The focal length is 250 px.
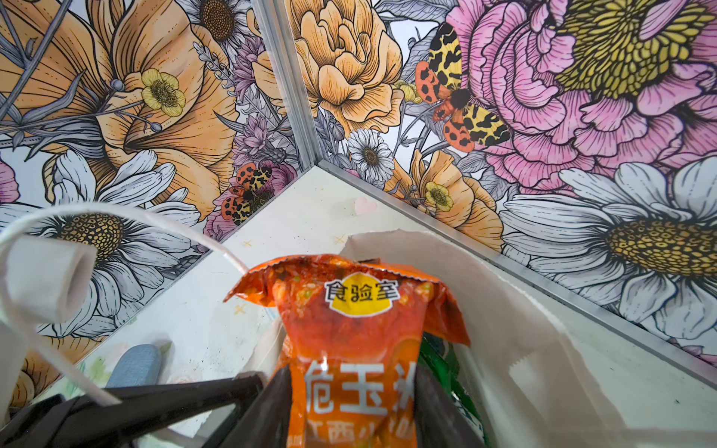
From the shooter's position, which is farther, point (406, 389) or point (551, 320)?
point (551, 320)

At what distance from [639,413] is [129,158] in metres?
0.783

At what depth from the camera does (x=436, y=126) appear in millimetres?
389

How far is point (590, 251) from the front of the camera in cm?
34.6

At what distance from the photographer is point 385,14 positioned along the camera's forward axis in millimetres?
336

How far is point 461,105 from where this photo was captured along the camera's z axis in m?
0.343

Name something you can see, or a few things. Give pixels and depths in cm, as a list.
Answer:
- orange snack packet (357, 330): 8.6 cm

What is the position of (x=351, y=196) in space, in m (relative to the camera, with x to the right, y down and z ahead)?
(-0.001, -0.085, 0.566)

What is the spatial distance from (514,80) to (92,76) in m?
0.534

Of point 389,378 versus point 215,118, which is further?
point 215,118

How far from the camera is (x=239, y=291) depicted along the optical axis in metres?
0.115

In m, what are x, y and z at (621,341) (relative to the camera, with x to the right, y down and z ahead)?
(0.377, 0.134, 0.348)

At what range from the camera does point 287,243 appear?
514 millimetres

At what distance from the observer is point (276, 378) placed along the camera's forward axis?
0.085 meters

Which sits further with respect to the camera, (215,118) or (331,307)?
(215,118)

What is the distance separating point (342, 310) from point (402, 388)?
0.030 meters

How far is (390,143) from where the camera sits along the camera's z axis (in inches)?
18.85

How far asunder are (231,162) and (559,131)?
0.554m
